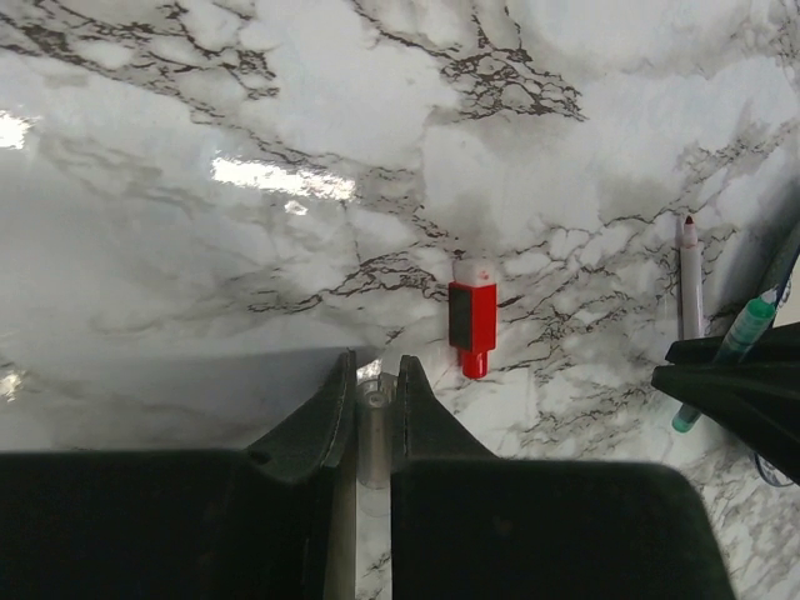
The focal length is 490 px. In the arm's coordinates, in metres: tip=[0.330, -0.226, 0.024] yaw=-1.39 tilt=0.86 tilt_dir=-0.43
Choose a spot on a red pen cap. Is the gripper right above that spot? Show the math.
Red pen cap: at (473, 328)
Going straight down, the gripper lands at: (368, 360)
Offset right in the image ≈ 0.033 m
Offset up in the image ≈ 0.008 m
Image right, in the arm's axes = (cos(yaw), sin(yaw)) = (cos(-1.39), sin(-1.39)) = (0.180, -0.984)
Image up, in the arm's axes = (-sin(yaw), cos(yaw)) = (0.984, 0.180)
Move = offset right × image right + offset up × image up = 0.033 × (0.180, -0.984) + 0.008 × (0.984, 0.180) = (0.014, -0.031) m
Target = tip + move = (0.330, -0.226) + (0.014, -0.031) = (0.344, -0.257) m
Length of the move = √(0.014² + (-0.031)²) = 0.034 m
Lined up (within 0.02 m)? 0.034 ≥ 0.02, so no
